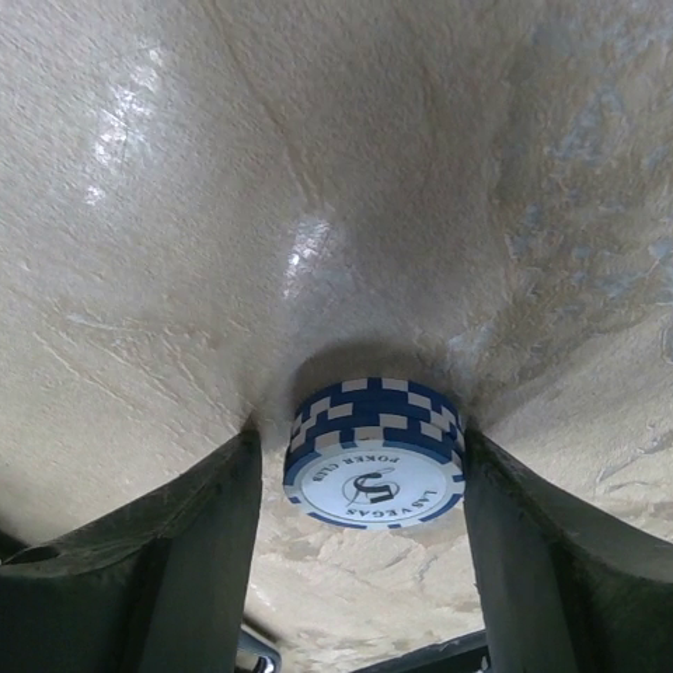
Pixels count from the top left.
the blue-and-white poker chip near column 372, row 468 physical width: 0.037 m
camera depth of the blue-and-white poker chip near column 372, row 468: 0.128 m
